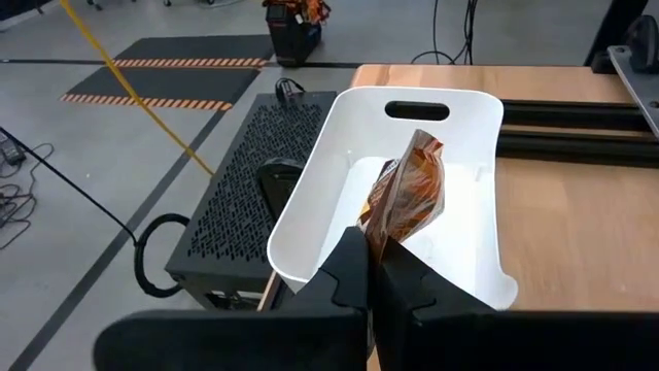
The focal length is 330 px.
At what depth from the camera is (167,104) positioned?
6.981 feet

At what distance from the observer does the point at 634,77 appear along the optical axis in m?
0.348

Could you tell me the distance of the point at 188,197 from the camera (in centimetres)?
154.0

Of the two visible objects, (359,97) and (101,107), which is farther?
(101,107)

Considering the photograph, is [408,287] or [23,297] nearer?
[408,287]

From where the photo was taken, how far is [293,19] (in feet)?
6.775

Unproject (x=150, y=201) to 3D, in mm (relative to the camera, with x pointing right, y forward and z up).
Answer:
(-850, 1555, -58)

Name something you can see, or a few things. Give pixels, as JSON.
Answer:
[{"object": "orange-brown crinkly packet", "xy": [412, 191]}, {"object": "perforated black box", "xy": [248, 186]}]

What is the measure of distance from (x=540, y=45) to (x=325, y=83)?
1329mm

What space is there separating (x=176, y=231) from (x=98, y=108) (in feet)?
4.803

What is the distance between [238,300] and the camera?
0.680 meters

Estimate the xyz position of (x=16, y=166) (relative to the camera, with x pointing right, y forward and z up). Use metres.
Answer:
(-1.822, 1.907, 0.130)

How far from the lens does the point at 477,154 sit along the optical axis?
0.276m

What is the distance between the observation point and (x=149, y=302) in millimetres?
1203

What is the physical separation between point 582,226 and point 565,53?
7.173ft

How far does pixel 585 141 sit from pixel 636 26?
0.201 m

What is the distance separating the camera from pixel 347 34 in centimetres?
246.9

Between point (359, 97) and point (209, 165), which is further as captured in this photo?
point (209, 165)
